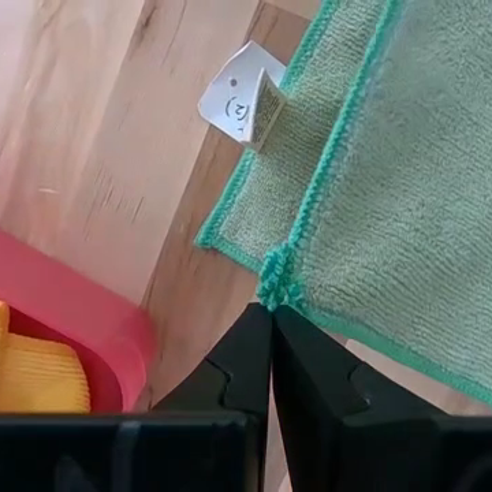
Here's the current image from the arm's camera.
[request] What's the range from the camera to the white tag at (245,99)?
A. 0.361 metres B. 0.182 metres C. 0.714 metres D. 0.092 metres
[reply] B
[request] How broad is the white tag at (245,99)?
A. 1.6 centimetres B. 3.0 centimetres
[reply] B
